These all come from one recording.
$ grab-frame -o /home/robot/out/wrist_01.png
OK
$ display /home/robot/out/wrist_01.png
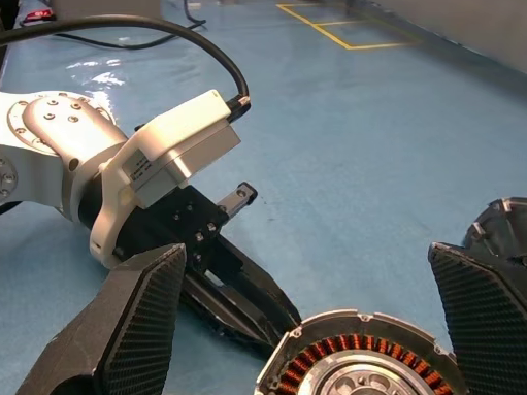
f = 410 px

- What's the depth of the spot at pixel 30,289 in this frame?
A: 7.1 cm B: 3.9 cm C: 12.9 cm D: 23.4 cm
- D
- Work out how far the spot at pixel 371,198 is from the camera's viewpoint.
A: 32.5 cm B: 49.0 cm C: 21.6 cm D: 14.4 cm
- A
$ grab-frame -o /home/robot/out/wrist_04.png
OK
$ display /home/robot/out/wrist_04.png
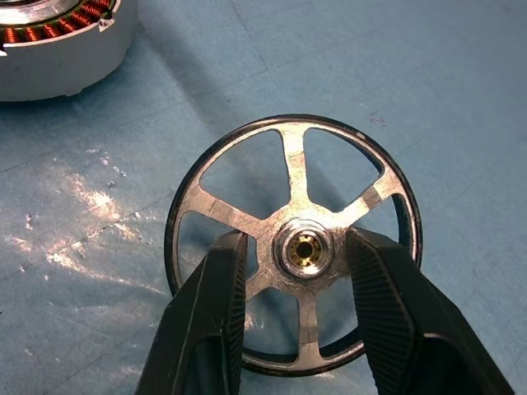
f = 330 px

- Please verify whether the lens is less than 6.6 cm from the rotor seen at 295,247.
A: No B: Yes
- A
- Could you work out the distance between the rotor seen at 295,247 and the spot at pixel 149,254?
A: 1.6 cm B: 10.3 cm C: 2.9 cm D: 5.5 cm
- D
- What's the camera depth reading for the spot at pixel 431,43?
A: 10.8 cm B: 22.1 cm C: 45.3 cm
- B
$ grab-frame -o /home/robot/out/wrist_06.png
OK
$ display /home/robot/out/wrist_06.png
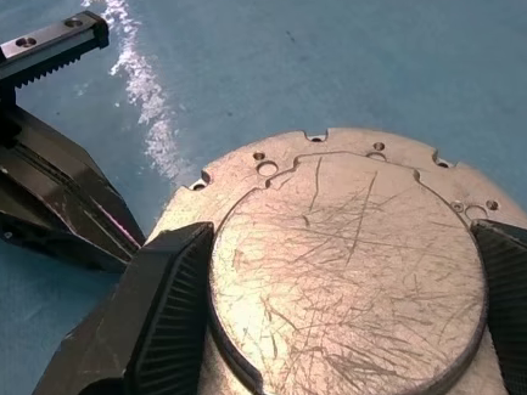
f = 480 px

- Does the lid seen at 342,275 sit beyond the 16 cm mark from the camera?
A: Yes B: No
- B
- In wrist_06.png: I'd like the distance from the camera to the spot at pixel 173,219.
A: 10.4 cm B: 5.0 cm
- A
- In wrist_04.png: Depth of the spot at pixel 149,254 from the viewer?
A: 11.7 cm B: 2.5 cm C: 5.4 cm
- A
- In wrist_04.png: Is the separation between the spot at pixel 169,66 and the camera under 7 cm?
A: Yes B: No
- B
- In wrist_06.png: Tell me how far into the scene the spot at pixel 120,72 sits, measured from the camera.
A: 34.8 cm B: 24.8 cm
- B
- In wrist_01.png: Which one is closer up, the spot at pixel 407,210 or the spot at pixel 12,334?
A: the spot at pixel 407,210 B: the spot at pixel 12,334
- B
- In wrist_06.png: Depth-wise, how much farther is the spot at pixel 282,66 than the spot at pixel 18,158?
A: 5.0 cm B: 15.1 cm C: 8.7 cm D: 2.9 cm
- C
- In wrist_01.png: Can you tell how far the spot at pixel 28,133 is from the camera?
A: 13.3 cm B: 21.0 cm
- B
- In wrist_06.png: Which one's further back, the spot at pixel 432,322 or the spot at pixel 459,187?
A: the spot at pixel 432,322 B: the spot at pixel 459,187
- B
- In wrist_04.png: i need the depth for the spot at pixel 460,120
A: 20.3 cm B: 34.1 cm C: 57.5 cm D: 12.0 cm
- A
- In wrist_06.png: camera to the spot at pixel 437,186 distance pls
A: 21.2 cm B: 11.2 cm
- B
